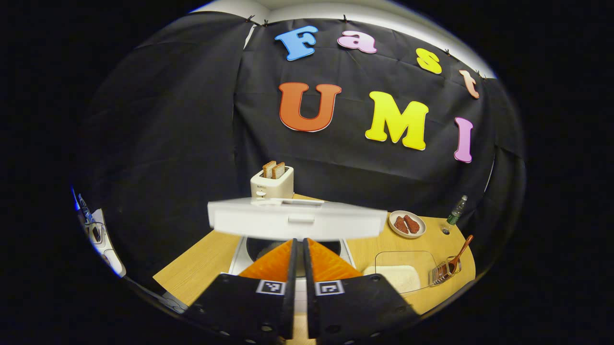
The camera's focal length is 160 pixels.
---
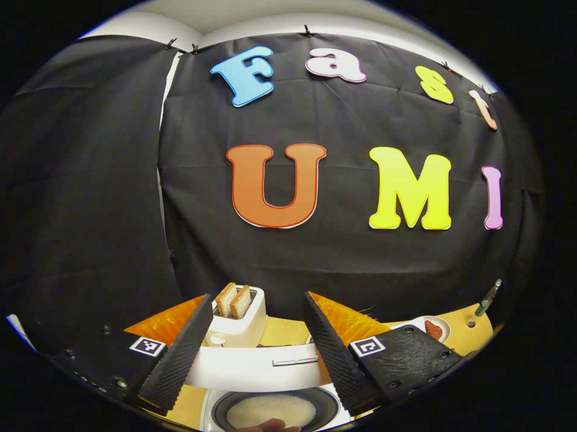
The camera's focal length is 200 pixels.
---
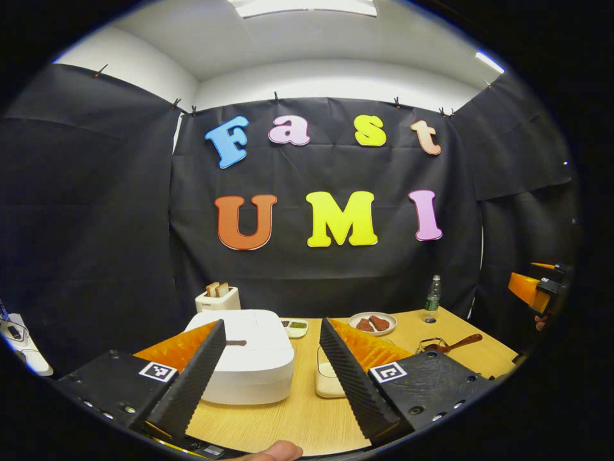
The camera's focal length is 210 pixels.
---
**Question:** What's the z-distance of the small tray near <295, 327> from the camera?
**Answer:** 68.7 cm

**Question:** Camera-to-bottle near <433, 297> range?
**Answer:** 61.6 cm

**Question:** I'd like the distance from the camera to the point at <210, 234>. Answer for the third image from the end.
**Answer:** 39.3 cm

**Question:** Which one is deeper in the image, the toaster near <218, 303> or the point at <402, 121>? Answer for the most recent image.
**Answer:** The point at <402, 121>

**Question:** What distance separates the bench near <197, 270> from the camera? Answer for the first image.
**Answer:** 24.3 cm

